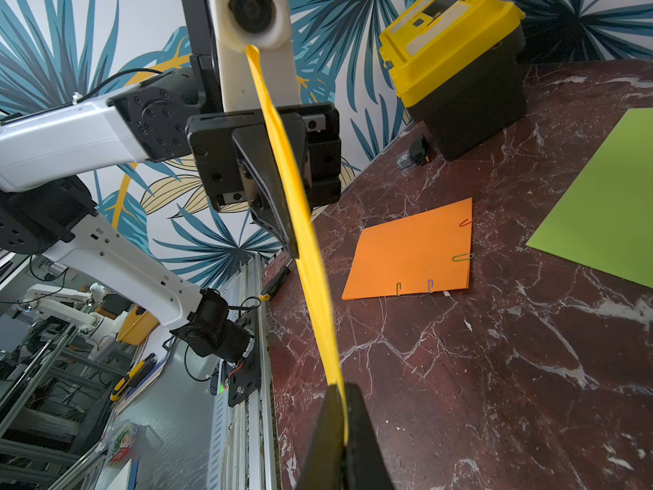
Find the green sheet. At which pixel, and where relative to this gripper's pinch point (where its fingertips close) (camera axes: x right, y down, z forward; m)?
[651, 199], offset (0.320, -0.092, 0.161)

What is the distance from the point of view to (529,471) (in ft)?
0.70

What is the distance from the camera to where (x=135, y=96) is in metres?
0.24

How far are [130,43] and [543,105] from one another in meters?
0.77

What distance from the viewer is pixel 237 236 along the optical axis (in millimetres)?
800

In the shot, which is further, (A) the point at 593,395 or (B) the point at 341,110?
(B) the point at 341,110

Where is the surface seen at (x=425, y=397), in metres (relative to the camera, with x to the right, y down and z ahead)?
(0.109, 0.155, 0.298)

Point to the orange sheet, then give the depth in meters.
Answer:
[411, 254], 0.426 meters

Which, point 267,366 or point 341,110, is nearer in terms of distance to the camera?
point 267,366

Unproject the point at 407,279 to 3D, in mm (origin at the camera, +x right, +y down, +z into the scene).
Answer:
(122, 47, 405)

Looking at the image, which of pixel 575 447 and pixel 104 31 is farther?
pixel 104 31

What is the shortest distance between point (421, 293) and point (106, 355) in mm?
1431

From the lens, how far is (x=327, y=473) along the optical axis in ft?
0.20

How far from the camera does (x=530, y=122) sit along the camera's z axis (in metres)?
0.42

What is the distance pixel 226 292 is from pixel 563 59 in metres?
0.89

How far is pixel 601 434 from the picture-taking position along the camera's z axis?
0.20m

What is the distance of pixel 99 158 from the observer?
0.28m

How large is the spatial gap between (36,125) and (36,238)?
12.8cm

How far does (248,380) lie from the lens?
1.642ft
